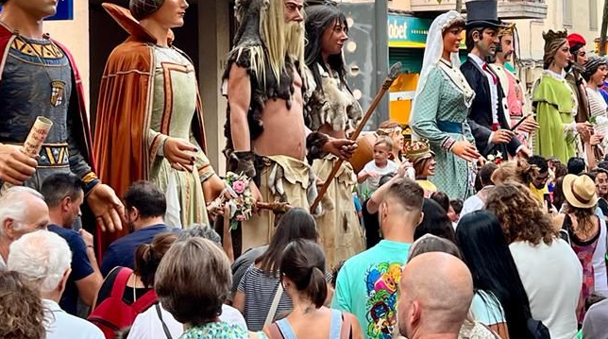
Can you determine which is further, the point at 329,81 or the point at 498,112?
the point at 498,112

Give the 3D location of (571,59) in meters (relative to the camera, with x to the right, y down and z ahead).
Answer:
(2.58, -1.06, 12.79)

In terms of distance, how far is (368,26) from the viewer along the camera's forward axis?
11138mm

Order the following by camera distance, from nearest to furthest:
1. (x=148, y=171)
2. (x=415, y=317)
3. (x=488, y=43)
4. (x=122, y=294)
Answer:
(x=415, y=317)
(x=122, y=294)
(x=148, y=171)
(x=488, y=43)

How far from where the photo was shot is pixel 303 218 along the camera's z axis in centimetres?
562

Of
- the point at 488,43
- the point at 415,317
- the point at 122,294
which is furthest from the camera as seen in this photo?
the point at 488,43

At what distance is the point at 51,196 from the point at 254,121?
5.98 feet

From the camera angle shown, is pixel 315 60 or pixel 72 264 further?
pixel 315 60

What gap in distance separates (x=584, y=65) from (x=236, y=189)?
708 cm

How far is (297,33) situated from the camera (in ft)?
24.7

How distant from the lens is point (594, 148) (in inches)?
495

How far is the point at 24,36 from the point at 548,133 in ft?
21.0

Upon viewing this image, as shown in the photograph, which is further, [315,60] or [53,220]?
[315,60]

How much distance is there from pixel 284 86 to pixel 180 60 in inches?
26.0

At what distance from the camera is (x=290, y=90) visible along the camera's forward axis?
7.52 meters

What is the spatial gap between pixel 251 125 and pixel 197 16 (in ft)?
43.9

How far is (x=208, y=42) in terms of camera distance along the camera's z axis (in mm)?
20493

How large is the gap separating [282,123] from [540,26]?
91.4ft

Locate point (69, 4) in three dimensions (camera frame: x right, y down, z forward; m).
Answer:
(-2.66, -1.88, 15.34)

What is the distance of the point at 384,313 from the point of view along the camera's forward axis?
530 cm

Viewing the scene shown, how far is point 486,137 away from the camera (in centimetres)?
931

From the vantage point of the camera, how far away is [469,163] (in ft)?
30.1

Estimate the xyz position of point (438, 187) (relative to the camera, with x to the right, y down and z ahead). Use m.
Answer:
(0.91, 0.12, 9.03)
